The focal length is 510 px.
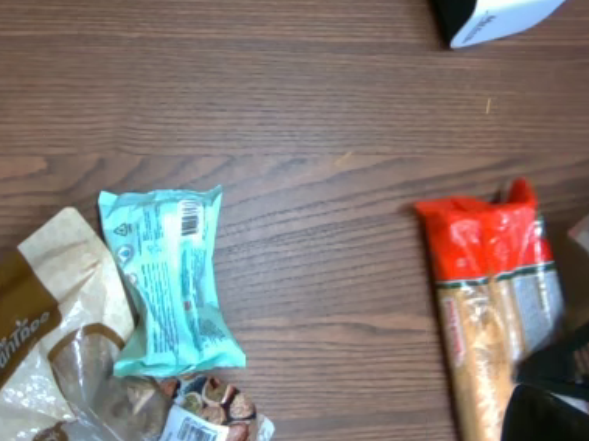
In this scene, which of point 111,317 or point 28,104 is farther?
point 28,104

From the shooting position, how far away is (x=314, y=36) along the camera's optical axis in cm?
39.8

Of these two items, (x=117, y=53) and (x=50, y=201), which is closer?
(x=50, y=201)

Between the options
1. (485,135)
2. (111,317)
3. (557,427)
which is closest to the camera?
(557,427)

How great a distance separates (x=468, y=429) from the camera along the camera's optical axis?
388 millimetres

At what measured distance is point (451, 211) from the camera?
0.394 meters

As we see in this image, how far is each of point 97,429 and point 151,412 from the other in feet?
0.117

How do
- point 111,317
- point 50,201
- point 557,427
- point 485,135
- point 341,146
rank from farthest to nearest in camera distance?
1. point 485,135
2. point 341,146
3. point 50,201
4. point 111,317
5. point 557,427

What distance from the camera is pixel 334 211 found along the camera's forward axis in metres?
0.388

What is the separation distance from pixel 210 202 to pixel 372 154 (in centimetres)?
13.4

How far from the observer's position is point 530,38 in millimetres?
452

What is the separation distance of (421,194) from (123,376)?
25.9 centimetres

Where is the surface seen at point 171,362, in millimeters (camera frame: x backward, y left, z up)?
(-308, 77, -89)

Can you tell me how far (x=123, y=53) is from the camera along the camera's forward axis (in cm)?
35.6

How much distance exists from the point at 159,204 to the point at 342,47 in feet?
0.626

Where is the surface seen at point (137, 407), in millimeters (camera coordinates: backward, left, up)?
(-308, 100, -119)

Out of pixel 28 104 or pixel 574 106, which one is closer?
pixel 28 104

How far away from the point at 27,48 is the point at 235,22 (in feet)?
0.500

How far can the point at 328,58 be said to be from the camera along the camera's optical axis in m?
0.400

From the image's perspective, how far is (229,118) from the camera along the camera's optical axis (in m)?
0.373

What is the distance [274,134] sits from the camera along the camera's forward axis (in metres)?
0.381

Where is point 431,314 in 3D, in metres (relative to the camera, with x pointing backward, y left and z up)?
(-0.402, -0.103, -0.073)

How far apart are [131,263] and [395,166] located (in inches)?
8.44
